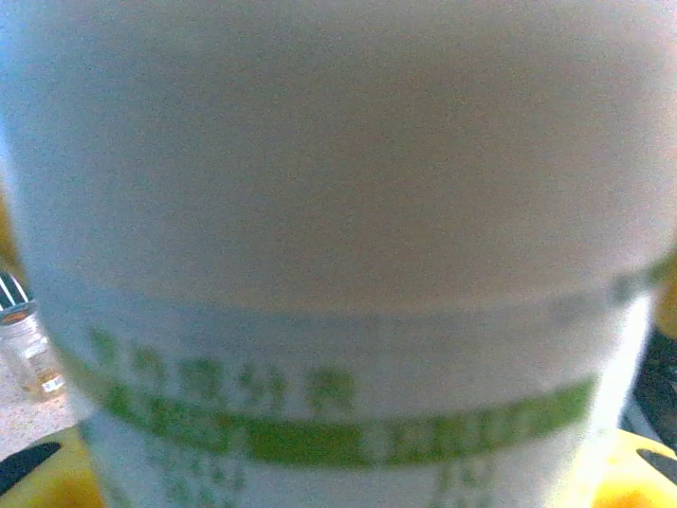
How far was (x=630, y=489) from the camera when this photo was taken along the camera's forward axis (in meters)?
0.05

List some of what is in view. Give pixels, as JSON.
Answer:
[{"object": "bottle", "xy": [339, 212]}, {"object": "small glass vial", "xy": [26, 349]}]

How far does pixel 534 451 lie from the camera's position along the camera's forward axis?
0.202 feet
